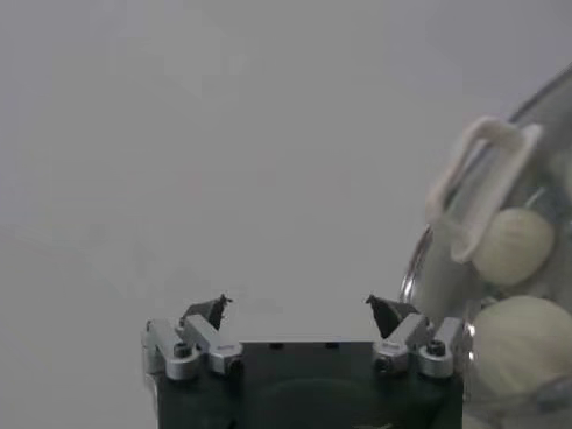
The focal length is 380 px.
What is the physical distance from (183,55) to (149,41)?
0.056 meters

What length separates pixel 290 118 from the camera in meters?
0.598

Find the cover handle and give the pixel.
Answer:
(479, 184)

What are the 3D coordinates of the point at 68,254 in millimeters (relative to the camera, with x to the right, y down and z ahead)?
(-324, 60, 560)

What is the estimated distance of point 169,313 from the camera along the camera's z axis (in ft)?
1.865

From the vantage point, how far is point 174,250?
0.574 metres

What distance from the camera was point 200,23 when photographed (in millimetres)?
593

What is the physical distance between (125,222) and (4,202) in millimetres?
180

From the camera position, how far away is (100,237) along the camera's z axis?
22.26 inches

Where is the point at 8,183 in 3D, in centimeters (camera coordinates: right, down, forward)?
(-41.3, -4.6, 55.7)

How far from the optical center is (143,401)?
56.0 cm

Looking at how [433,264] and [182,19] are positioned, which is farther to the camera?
[182,19]

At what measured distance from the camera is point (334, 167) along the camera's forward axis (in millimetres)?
600

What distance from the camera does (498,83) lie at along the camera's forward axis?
62.1cm

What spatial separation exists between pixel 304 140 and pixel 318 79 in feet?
0.325

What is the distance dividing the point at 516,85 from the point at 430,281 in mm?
433

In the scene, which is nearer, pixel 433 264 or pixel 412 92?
pixel 433 264

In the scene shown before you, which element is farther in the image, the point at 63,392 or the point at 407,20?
the point at 407,20
